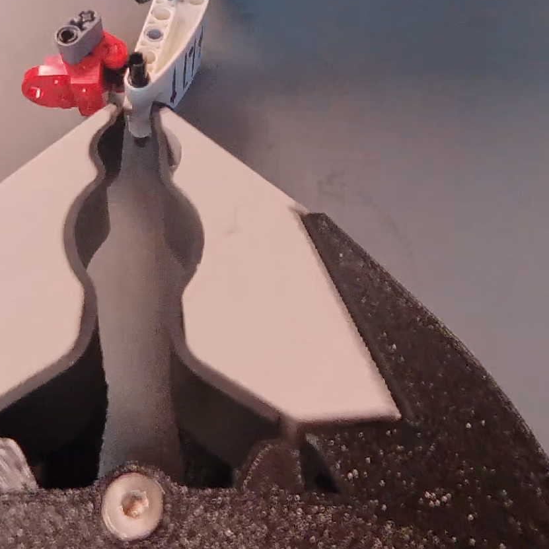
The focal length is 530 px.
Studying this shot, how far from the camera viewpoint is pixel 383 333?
0.084 m

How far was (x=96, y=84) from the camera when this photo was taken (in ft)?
0.425

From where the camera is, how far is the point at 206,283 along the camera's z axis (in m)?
0.084

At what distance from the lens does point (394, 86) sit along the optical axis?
0.638 ft

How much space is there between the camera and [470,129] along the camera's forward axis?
0.662ft

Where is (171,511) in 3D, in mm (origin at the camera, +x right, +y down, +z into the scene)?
(-11, 22, 57)

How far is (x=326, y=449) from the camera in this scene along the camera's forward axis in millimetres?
70

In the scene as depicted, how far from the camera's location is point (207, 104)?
17.1 cm

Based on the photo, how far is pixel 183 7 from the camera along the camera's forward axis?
0.455 feet

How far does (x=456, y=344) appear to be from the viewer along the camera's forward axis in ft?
0.278

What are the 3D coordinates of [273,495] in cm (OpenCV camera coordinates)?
(-0.1, 2.1, 6.1)
